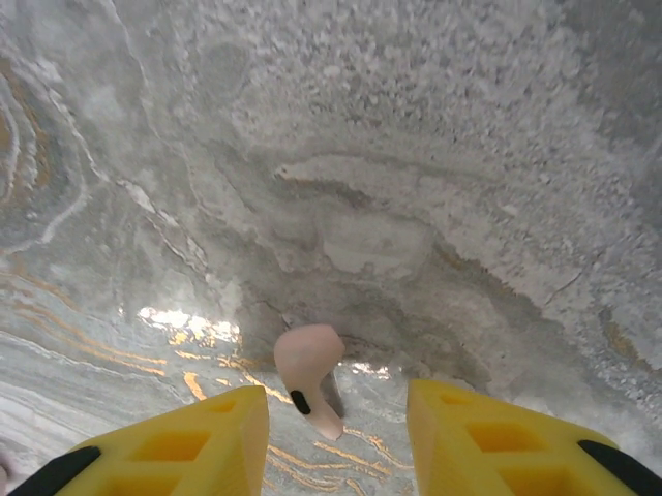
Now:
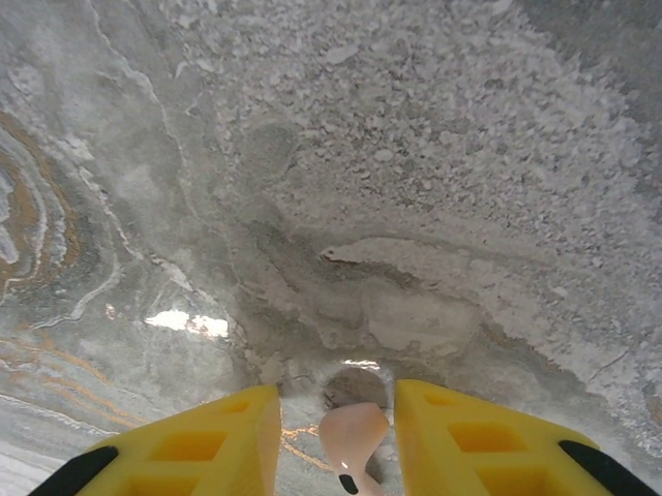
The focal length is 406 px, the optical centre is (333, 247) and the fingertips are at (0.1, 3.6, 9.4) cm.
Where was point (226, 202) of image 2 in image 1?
[185, 121]
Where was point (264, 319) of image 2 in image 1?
[223, 241]
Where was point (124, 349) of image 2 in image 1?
[91, 274]
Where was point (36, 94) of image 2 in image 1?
[10, 18]
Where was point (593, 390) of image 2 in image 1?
[549, 315]
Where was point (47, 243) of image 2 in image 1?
[19, 166]
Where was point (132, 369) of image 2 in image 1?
[99, 295]
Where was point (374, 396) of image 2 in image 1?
[332, 322]
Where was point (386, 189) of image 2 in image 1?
[335, 105]
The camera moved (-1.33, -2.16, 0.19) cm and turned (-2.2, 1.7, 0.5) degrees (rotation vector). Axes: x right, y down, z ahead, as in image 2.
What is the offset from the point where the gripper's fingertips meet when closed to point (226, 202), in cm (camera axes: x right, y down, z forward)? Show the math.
Same point in image 1: (185, 121)
Lens distortion: small
Corrected for the turn = (185, 121) rotated by (2.2, -1.7, -0.5) degrees = (168, 104)
Shift in y = 104 − 202 = -98 px
Pixels from centre = 104 − 247 = -143 px
Depth = (focal length × move down − pixels from centre × move ahead) ÷ shift = (406 × (-2.16) − (-143) × 0.19) ÷ (-98) = (-876.96 − (-27.17)) ÷ (-98) = -849.79 ÷ (-98) = 8.7 cm
Right of the camera = (x − centre x) × depth ÷ focal length = (226 − 333) × 8.7 ÷ 406 = -2.3 cm
Down from the camera = (y − centre y) × depth ÷ focal length = (202 − 247) × 8.7 ÷ 406 = -1.0 cm
Offset = (right, down, depth) − fingertips = (-2.3, -1.0, 8.7) − (0.1, 3.6, 9.4) = (-2.4, -4.6, -0.7) cm
Would closing now pinch that exact spot? no
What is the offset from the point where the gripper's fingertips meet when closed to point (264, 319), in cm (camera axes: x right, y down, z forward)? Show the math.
Same point in image 1: (223, 241)
Lens distortion: small
Corrected for the turn = (223, 241) rotated by (2.2, -1.7, -0.5) degrees = (210, 226)
Shift in y = 226 − 319 = -93 px
Pixels from centre = 226 − 247 = -21 px
Depth = (focal length × move down − pixels from centre × move ahead) ÷ shift = (406 × (-2.16) − (-21) × 0.19) ÷ (-93) = (-876.96 − (-3.99)) ÷ (-93) = -872.97 ÷ (-93) = 9.4 cm
Right of the camera = (x − centre x) × depth ÷ focal length = (264 − 333) × 9.4 ÷ 406 = -1.6 cm
Down from the camera = (y − centre y) × depth ÷ focal length = (319 − 247) × 9.4 ÷ 406 = 1.7 cm
Offset = (right, down, depth) − fingertips = (-1.6, 1.7, 9.4) − (0.1, 3.6, 9.4) = (-1.7, -1.9, 0.0) cm
Would closing now pinch that exact spot? maybe
